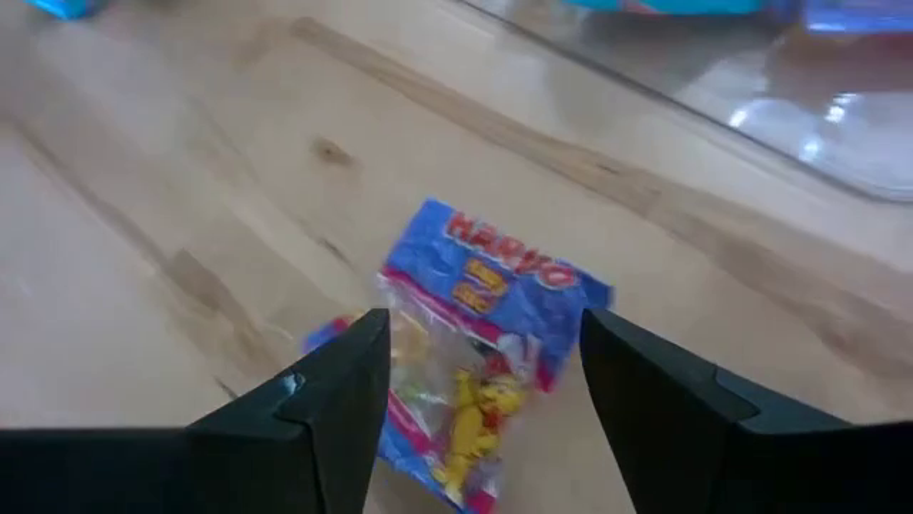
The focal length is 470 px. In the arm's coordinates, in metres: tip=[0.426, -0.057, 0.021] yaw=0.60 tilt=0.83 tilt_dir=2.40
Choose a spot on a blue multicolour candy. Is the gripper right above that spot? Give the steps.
Blue multicolour candy: pixel (478, 336)
Where the gripper would land: (509, 349)
Error right in the image ≈ -0.009 m
Error up in the image ≈ 0.004 m
Image right, in the arm's axes = (cos(yaw), sin(yaw)) = (cos(0.60), sin(0.60)) = (0.825, 0.565)
Image up, in the arm's axes = (-sin(yaw), cos(yaw)) = (-0.565, 0.825)
Move = error right × image right + error up × image up = -0.009 × (0.825, 0.565) + 0.004 × (-0.565, 0.825) = (-0.010, -0.002) m
Goal = tip + move = (0.426, -0.057) + (-0.010, -0.002) = (0.416, -0.059) m
Length of the move = √((-0.010)² + (-0.002)²) = 0.010 m
Lined up (within 0.02 m)? 0.010 < 0.02, so yes
